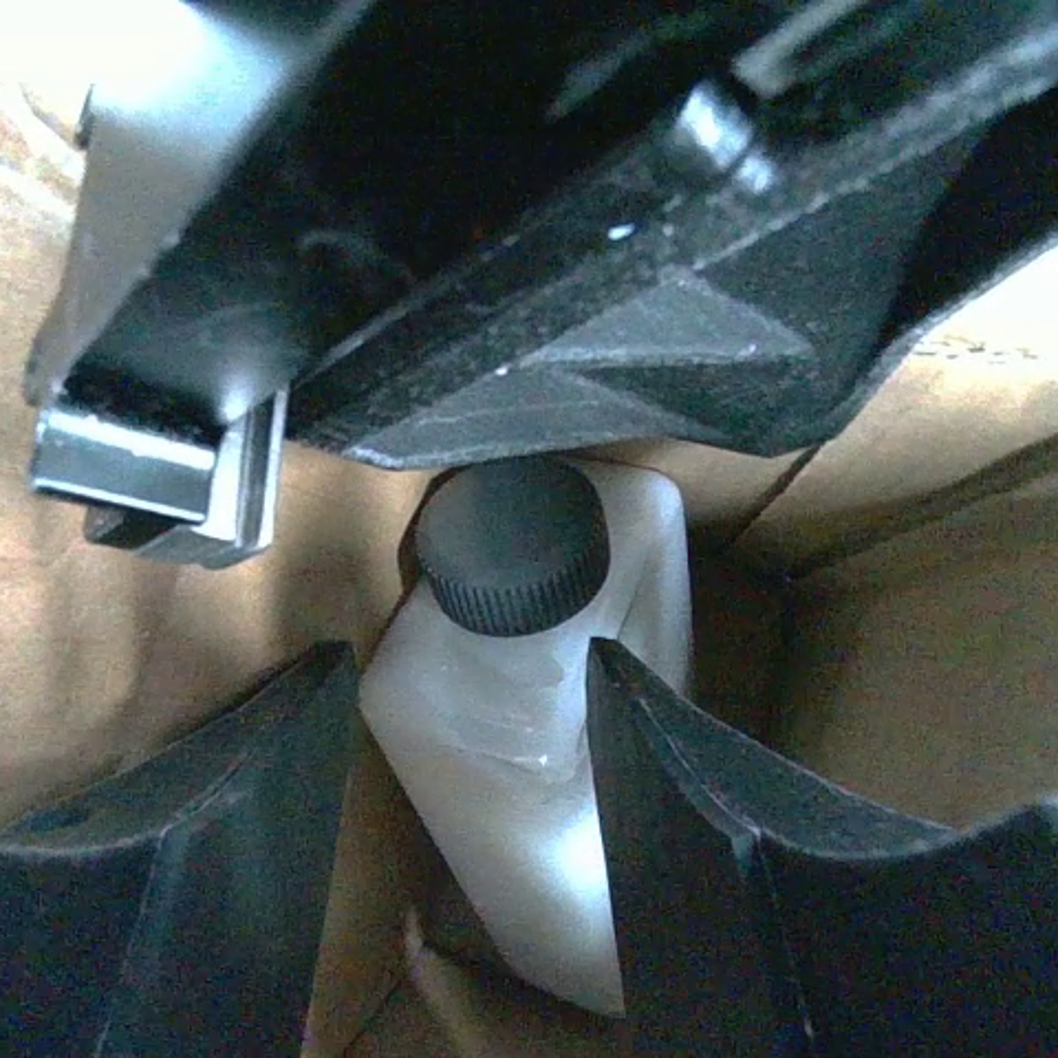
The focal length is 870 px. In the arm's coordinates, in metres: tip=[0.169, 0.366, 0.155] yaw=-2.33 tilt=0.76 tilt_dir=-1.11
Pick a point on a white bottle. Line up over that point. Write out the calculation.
White bottle: at (543, 563)
Spot straight below the gripper: (446, 629)
Error right in the picture ≈ 0.015 m
Error up in the picture ≈ 0.014 m
Picture right, in the arm's axes = (cos(yaw), sin(yaw)) = (cos(-2.33), sin(-2.33)) = (-0.688, -0.725)
Picture up, in the arm's axes = (-sin(yaw), cos(yaw)) = (0.725, -0.688)
Move = error right · picture right + error up · picture up = 0.015 · (-0.688, -0.725) + 0.014 · (0.725, -0.688) = (0.000, -0.021) m
New position = tip + move = (0.169, 0.366) + (0.000, -0.021) = (0.169, 0.345) m
Distance to move = √(0.000² + (-0.021)²) = 0.021 m
Lined up to begin with (within 0.02 m)? 0.021 ≥ 0.02, so no
